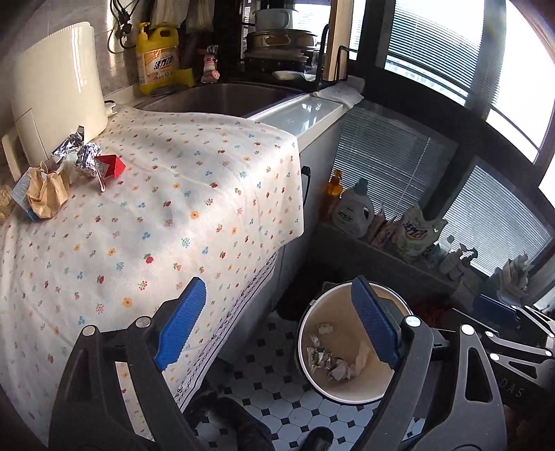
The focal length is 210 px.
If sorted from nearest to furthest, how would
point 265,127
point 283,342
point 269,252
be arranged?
point 265,127, point 269,252, point 283,342

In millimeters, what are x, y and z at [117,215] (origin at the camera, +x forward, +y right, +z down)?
(159, -149, -6)

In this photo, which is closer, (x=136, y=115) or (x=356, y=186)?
(x=136, y=115)

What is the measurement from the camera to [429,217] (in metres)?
0.743

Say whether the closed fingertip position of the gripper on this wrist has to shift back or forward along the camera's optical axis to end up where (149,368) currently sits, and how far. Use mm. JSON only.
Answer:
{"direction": "back", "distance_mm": 83}

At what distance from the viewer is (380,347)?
6.9 cm

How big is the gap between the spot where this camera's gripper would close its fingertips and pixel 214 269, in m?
0.089

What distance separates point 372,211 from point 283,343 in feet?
2.372

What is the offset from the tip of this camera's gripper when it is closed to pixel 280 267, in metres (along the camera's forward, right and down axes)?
(0.500, 0.010, 0.102)

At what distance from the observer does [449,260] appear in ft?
2.372

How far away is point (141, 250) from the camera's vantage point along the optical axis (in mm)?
138

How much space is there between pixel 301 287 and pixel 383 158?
742 millimetres

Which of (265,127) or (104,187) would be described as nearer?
(104,187)

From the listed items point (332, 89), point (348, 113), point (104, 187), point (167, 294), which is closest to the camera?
point (167, 294)

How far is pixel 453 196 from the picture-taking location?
626mm

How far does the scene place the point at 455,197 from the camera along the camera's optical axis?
0.623 m

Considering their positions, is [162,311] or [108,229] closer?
[162,311]

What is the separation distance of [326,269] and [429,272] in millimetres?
542

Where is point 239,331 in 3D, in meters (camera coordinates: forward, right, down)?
(0.533, -0.104, 0.303)

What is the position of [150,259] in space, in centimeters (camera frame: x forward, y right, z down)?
(13.6, -9.3, 2.8)

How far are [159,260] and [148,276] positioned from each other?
1.5cm

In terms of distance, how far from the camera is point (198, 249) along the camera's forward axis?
6.51 inches

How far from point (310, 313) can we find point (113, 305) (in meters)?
0.325

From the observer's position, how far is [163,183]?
19.2cm

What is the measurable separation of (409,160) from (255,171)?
2.335 feet

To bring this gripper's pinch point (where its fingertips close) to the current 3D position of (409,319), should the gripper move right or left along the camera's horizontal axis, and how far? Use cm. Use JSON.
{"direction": "right", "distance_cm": 5.4}

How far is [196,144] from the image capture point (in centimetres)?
23.2
